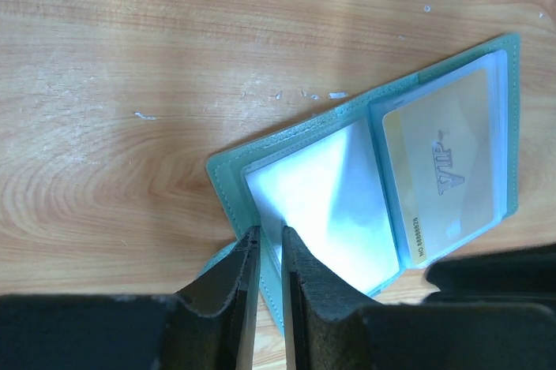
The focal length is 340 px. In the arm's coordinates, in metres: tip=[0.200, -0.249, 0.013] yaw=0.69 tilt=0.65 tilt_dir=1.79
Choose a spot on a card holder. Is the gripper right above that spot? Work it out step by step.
Card holder: at (233, 163)
Spot straight below the gripper: (263, 225)
Offset right in the picture ≈ -0.014 m
Offset up in the picture ≈ 0.031 m
Picture right, in the arm's axes = (cos(yaw), sin(yaw)) = (cos(0.69), sin(0.69)) = (0.771, 0.637)
Picture up, in the arm's axes = (-sin(yaw), cos(yaw)) = (-0.637, 0.771)
Move = offset right × picture right + offset up × picture up = -0.014 × (0.771, 0.637) + 0.031 × (-0.637, 0.771) = (-0.031, 0.015) m
New position = tip + move = (0.200, -0.249) + (-0.031, 0.015) = (0.169, -0.234) m
Distance to move = √((-0.031)² + 0.015²) = 0.034 m
Lined up (within 0.02 m)? 0.034 ≥ 0.02, so no
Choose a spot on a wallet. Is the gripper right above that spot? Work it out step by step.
Wallet: at (356, 177)
Spot straight below the gripper: (263, 225)
Offset right in the picture ≈ 0.043 m
Offset up in the picture ≈ 0.022 m
Picture right, in the arm's axes = (cos(yaw), sin(yaw)) = (cos(0.69), sin(0.69)) = (0.771, 0.637)
Picture up, in the arm's axes = (-sin(yaw), cos(yaw)) = (-0.637, 0.771)
Move = offset right × picture right + offset up × picture up = 0.043 × (0.771, 0.637) + 0.022 × (-0.637, 0.771) = (0.019, 0.044) m
New position = tip + move = (0.200, -0.249) + (0.019, 0.044) = (0.219, -0.205) m
Distance to move = √(0.019² + 0.044²) = 0.048 m
Lined up (within 0.02 m)? 0.048 ≥ 0.02, so no
